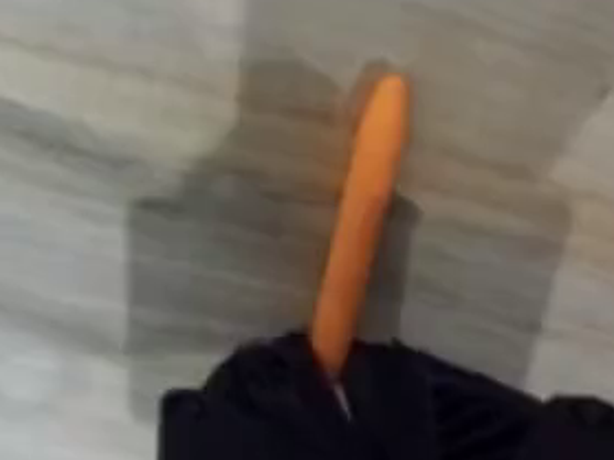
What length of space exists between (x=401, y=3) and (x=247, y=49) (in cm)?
3.3

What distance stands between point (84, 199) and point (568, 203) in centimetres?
11.4

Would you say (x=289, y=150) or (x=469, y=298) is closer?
(x=289, y=150)

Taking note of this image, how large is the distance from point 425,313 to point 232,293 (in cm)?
5.0

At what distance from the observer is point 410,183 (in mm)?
195

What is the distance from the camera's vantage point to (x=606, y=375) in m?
0.231

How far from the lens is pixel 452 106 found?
0.621 feet

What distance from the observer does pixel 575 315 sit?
0.724 ft

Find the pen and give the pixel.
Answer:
(357,227)

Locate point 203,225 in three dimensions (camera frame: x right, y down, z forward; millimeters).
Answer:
(-24, -1, 190)

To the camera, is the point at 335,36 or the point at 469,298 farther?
the point at 469,298

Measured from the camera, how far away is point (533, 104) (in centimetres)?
19.3

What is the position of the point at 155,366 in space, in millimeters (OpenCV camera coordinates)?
(-39, 35, 204)

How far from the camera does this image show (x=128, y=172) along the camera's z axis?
181 mm

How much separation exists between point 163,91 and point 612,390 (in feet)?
0.482

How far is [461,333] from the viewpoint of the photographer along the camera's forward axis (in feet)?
0.711

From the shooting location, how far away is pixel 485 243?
206 millimetres
